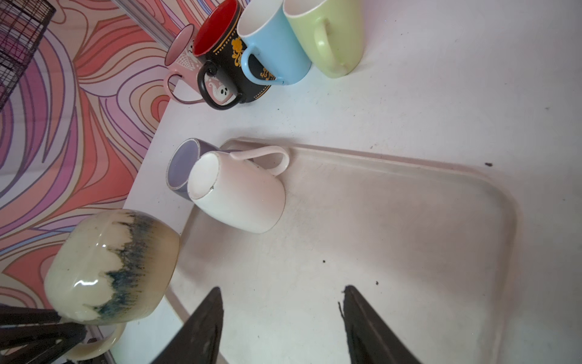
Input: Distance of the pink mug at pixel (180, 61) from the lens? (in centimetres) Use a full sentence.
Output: From where the picture was taken, the pink mug at pixel (180, 61) is about 35.9 cm away.
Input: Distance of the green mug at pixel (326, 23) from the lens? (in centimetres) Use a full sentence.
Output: From where the picture was taken, the green mug at pixel (326, 23) is about 21.5 cm away.
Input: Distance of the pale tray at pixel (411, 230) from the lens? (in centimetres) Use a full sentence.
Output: From where the picture was taken, the pale tray at pixel (411, 230) is about 18.5 cm away.
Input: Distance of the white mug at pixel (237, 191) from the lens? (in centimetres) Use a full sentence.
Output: From where the picture was taken, the white mug at pixel (237, 191) is about 21.4 cm away.
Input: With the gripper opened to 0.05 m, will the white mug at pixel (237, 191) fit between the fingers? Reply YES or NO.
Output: NO
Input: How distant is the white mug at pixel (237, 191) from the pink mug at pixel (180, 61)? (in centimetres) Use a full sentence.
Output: As the crow flies, the pink mug at pixel (180, 61) to the white mug at pixel (237, 191) is 28.5 cm.
